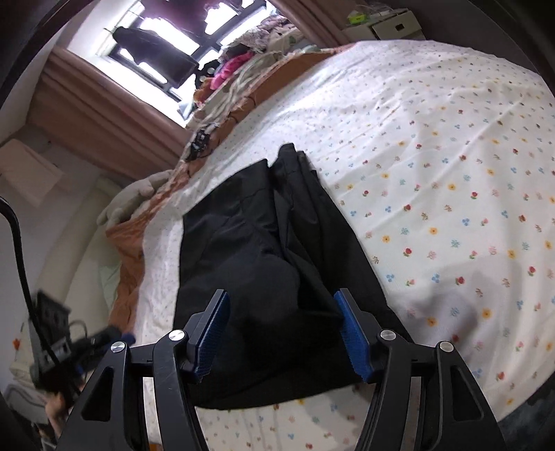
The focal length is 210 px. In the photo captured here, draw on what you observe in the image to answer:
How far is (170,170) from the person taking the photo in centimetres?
138.5

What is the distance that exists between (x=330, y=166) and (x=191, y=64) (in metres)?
1.99

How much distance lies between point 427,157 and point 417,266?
0.12m

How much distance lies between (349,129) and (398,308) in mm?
272

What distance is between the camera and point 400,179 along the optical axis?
19.9 cm

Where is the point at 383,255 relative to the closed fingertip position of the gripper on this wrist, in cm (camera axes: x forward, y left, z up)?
(5.3, -9.4, 2.1)

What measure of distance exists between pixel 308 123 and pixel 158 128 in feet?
4.83

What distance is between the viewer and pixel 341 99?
1.184ft

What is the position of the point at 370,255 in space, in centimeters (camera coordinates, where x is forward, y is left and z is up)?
(19.1, -8.6, -1.6)

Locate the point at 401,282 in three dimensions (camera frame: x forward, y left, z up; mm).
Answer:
(159, -104, -37)

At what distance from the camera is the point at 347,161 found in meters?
0.27

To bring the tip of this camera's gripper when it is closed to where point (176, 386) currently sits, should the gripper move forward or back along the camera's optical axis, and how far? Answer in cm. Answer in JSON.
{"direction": "back", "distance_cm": 8.0}

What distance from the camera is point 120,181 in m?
1.51

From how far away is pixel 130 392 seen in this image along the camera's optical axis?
0.05 meters

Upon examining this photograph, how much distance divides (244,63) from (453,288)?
1.81 metres

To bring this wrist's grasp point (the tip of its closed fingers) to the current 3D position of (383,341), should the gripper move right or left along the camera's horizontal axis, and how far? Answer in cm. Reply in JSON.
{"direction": "right", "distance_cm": 3.9}

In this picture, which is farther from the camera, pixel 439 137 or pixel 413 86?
pixel 413 86

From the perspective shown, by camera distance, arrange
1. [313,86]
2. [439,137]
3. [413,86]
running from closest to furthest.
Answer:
[439,137]
[413,86]
[313,86]

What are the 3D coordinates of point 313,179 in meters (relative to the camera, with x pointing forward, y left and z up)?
(0.260, -0.042, 0.074)

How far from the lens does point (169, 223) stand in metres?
0.86

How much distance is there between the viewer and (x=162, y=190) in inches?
37.87

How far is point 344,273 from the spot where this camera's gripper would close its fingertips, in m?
0.08

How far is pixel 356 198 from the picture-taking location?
0.761ft

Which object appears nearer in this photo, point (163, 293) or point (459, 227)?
point (459, 227)

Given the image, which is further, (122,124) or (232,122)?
(122,124)

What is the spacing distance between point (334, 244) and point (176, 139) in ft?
5.54

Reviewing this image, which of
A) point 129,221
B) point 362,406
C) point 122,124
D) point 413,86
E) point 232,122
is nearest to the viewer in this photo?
point 362,406
